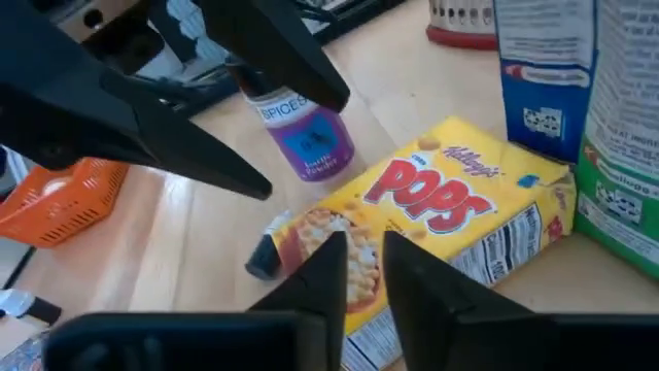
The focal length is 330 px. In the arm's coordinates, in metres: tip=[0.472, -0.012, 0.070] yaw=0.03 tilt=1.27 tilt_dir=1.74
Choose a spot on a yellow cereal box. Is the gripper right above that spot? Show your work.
Yellow cereal box: pixel (475, 197)
Going straight down, the gripper lands at: (420, 338)
Error right in the image ≈ 0.042 m
Error up in the image ≈ 0.035 m
Image right, in the arm's axes = (cos(yaw), sin(yaw)) = (cos(0.03), sin(0.03)) = (1.000, 0.030)
Image up, in the arm's axes = (-sin(yaw), cos(yaw)) = (-0.030, 1.000)
Move = error right * image right + error up * image up = 0.042 * (1.000, 0.030) + 0.035 * (-0.030, 1.000) = (0.041, 0.036) m
Target = tip + move = (0.472, -0.012) + (0.041, 0.036) = (0.513, 0.024) m
Distance to move = sqrt(0.041^2 + 0.036^2) = 0.055 m
Lined up (within 0.02 m)? 0.055 >= 0.02, so no
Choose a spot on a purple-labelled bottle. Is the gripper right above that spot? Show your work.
Purple-labelled bottle: pixel (305, 127)
Going straight down, the gripper lands at: (420, 338)
Error right in the image ≈ -0.030 m
Error up in the image ≈ 0.102 m
Image right, in the arm's axes = (cos(yaw), sin(yaw)) = (cos(0.03), sin(0.03)) = (1.000, 0.030)
Image up, in the arm's axes = (-sin(yaw), cos(yaw)) = (-0.030, 1.000)
Move = error right * image right + error up * image up = -0.030 * (1.000, 0.030) + 0.102 * (-0.030, 1.000) = (-0.033, 0.101) m
Target = tip + move = (0.472, -0.012) + (-0.033, 0.101) = (0.439, 0.089) m
Distance to move = sqrt((-0.033)^2 + 0.101^2) = 0.106 m
Lined up (within 0.02 m)? 0.106 >= 0.02, so no
